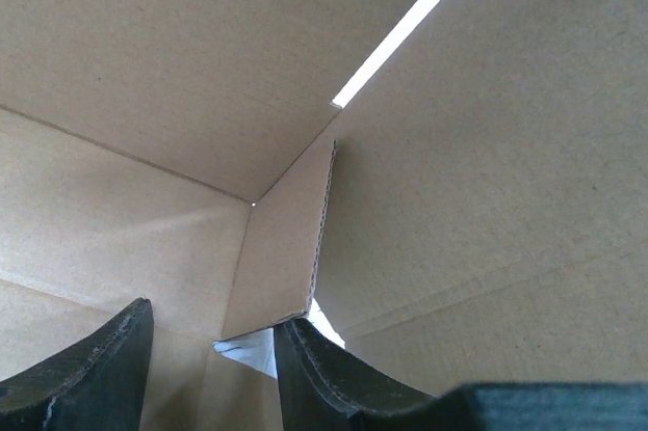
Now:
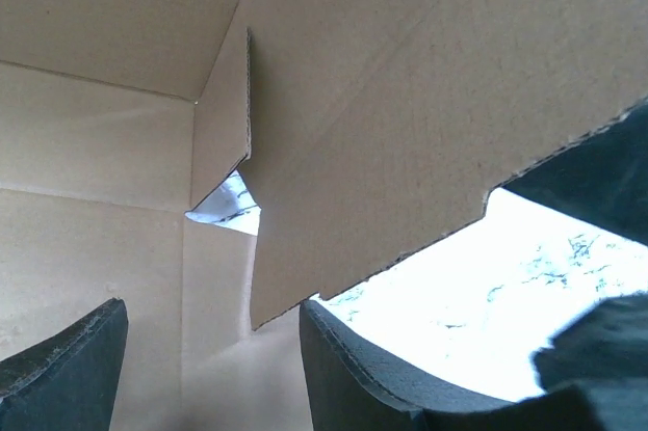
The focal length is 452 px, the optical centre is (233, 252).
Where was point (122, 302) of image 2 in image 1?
on the gripper
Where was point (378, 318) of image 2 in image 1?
out of view
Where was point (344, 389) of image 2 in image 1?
on the gripper
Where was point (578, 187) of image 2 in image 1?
moved
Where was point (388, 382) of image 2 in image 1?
on the gripper
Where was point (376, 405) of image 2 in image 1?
on the gripper
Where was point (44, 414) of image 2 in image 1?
on the gripper
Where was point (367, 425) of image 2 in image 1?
on the gripper
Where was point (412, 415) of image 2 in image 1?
on the gripper
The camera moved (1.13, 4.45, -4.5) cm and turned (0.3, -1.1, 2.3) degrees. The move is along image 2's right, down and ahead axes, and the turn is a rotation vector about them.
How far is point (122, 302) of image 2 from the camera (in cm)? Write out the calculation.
Match in image 1: it moves with the camera, so can't triangulate
Estimated depth ≈ 14.2 cm
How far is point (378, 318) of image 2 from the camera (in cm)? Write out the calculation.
Match in image 1: out of view, so can't triangulate
Estimated depth ≈ 22.1 cm
